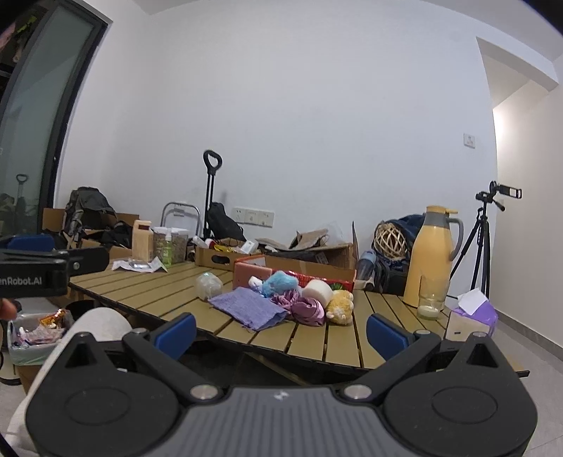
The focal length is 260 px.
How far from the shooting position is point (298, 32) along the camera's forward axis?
1.308 m

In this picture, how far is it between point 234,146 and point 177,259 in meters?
0.879

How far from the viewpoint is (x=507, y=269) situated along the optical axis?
1808 mm

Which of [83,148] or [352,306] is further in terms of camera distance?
[83,148]

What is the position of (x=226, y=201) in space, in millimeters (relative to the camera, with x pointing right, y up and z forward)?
(-334, 311, 1508)

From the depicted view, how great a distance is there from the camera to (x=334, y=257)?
104.5 cm

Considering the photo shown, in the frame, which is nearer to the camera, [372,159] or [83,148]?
[372,159]

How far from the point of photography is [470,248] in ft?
4.090

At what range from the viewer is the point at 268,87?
1392 millimetres

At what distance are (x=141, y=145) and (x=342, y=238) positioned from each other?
60.21 inches

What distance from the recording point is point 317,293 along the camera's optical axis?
505mm

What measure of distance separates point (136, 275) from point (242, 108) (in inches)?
49.04

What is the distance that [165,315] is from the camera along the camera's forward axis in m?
0.431

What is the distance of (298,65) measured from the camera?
4.403 ft

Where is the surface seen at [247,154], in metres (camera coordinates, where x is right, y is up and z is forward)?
(-0.208, 0.592, 1.459)

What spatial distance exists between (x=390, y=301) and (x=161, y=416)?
779mm

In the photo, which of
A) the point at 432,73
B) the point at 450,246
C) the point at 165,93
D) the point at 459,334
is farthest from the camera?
the point at 165,93

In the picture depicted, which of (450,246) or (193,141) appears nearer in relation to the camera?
(450,246)

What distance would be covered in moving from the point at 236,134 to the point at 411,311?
135.8 cm

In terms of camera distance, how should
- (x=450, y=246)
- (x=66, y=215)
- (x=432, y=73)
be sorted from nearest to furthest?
(x=450, y=246)
(x=432, y=73)
(x=66, y=215)

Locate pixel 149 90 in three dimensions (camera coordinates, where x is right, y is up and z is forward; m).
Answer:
(-1.027, 1.270, 1.537)

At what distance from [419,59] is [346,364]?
184.9 cm

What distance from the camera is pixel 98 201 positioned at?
1.475 meters
